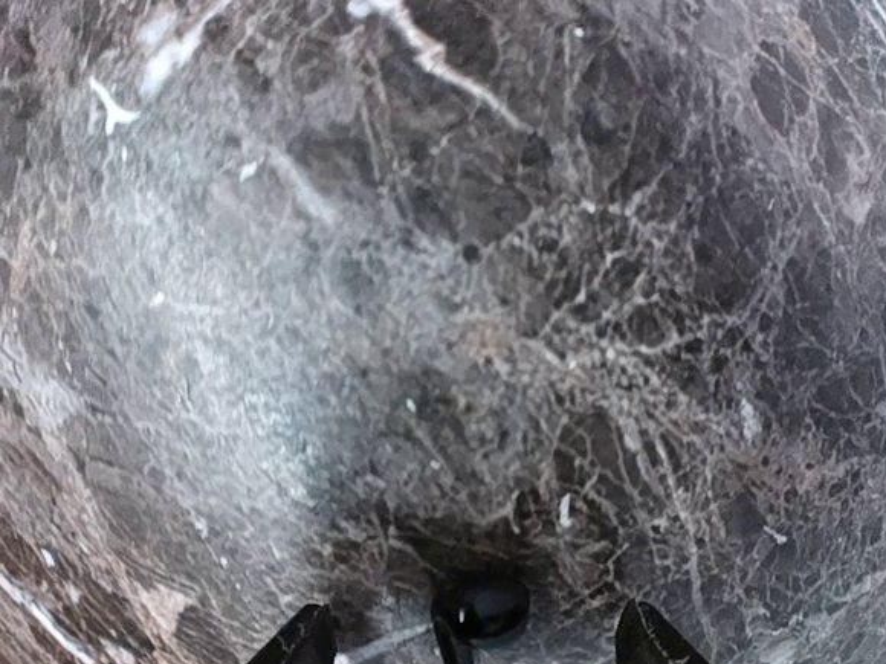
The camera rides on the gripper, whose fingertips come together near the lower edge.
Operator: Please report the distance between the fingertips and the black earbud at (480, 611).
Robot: 0.5 centimeters
